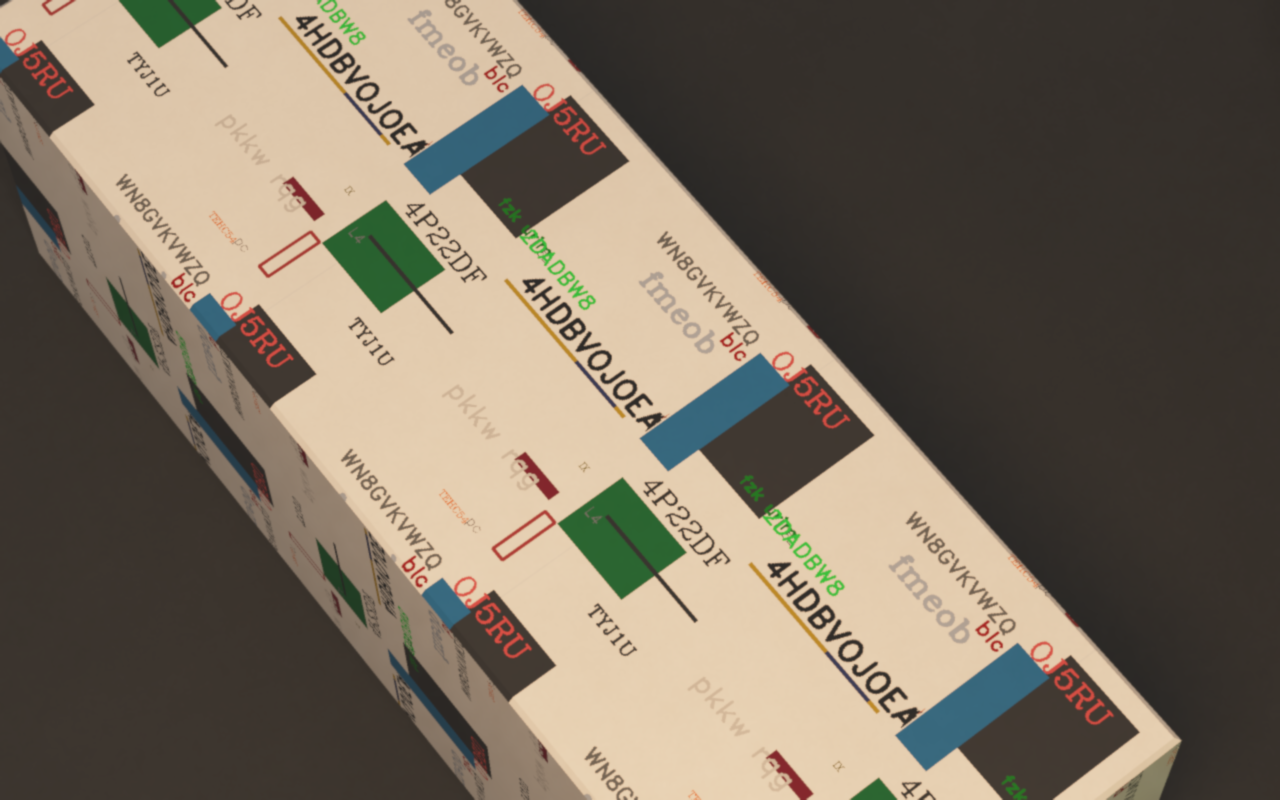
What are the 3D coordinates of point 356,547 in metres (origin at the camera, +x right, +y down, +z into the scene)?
(-0.042, 0.022, 0.515)

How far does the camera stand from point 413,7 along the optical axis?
1.760 feet

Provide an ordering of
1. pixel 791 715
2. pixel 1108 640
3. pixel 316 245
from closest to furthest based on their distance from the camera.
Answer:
pixel 791 715
pixel 316 245
pixel 1108 640

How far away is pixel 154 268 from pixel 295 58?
1.59 inches

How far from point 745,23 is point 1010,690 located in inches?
6.89

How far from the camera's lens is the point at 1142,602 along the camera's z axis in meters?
0.57

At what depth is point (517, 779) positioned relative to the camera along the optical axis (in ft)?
1.70

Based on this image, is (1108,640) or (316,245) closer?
(316,245)

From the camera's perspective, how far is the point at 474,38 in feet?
1.75

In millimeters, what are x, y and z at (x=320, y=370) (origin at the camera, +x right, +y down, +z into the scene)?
(-47, -4, 510)

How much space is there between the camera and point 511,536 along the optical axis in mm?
498

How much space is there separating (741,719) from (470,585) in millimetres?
43

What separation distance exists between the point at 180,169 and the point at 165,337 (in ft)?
0.11

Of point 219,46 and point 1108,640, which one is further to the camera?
point 1108,640

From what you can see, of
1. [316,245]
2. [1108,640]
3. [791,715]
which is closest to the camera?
[791,715]

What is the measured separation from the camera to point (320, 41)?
534mm

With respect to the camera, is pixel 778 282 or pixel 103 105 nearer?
pixel 103 105

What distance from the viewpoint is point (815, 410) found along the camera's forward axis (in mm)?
506

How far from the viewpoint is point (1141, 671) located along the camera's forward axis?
0.57 metres

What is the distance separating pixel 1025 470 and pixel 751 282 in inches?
3.46

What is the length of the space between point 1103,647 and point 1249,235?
8.2 centimetres

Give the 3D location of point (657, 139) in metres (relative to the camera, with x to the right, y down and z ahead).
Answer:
(0.003, -0.046, 0.611)

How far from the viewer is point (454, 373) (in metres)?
0.51
